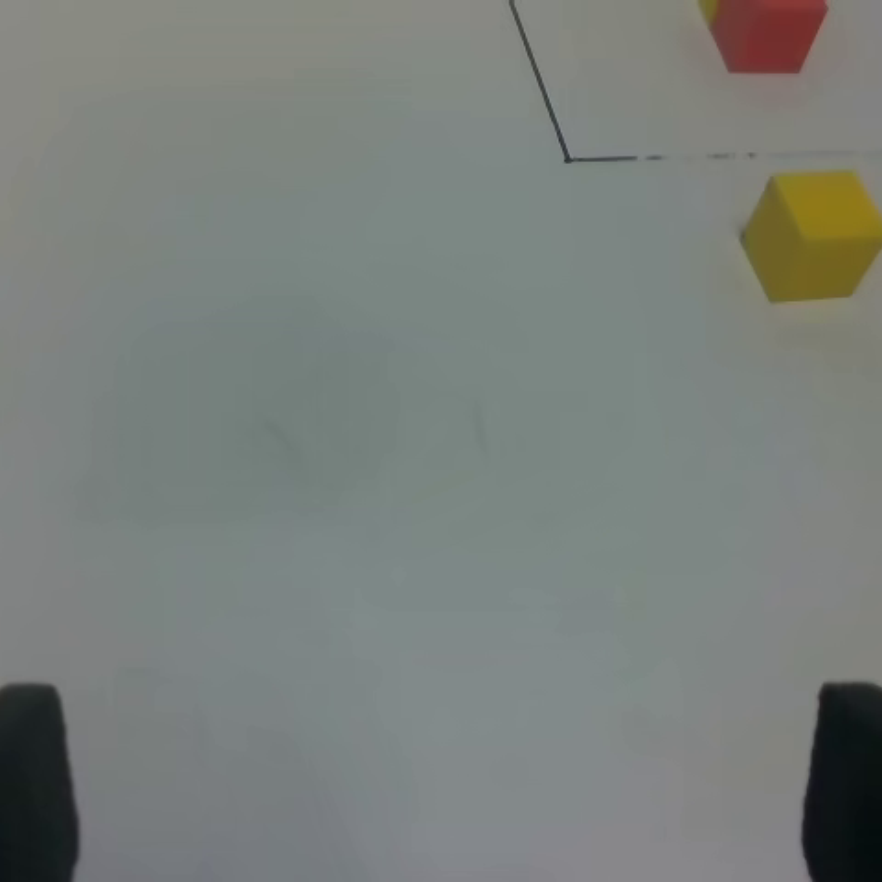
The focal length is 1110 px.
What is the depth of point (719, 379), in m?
0.461
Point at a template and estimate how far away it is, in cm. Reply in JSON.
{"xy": [651, 89], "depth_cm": 56.7}
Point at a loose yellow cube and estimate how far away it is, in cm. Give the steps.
Position in the image: (813, 234)
Edge pixels: (810, 173), (817, 298)
Apparent span = √((817 - 810)² + (298 - 173)²) = 125 px
True span ≈ 5.3 cm
Distance from the camera = focal length × true span / apparent span = 1110 × 5.3 / 125 = 47.1 cm
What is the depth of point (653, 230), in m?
0.508
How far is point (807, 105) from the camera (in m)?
0.570
